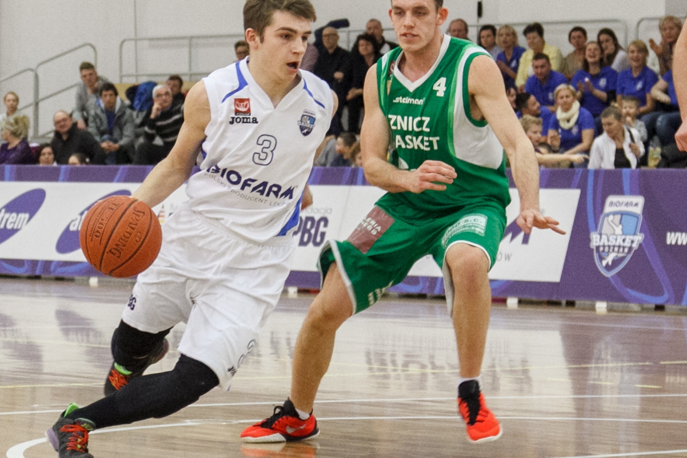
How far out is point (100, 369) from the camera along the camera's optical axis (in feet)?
27.0

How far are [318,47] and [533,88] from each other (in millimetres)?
3549

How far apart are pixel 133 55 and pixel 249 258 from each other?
19388 mm

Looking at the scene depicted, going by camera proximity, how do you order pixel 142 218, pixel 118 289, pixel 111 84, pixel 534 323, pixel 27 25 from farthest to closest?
1. pixel 27 25
2. pixel 111 84
3. pixel 118 289
4. pixel 534 323
5. pixel 142 218

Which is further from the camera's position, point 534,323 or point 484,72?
point 534,323

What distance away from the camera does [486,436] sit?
541 cm

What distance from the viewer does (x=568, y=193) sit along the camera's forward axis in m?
14.0

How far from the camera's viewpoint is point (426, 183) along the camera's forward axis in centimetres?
552

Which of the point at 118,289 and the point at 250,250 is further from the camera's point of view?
the point at 118,289

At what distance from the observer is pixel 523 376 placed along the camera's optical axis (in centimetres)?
824

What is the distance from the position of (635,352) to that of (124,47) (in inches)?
649

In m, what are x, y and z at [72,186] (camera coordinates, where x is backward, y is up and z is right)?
(-17.37, 0.55, -3.48)

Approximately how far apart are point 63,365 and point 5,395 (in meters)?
1.51

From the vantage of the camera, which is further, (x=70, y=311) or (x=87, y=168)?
(x=87, y=168)

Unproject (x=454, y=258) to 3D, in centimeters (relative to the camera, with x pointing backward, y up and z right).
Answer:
(-555, -12, 46)

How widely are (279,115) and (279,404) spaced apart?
6.20 feet

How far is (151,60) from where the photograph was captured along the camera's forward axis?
23.9 metres

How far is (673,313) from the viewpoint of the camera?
44.4ft

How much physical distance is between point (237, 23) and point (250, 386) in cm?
1573

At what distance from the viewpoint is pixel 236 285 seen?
17.5ft

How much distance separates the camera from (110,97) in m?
20.2

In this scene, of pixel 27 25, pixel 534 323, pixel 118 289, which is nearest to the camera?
pixel 534 323

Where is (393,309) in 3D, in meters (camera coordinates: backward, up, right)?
(-13.74, -0.82, 0.51)
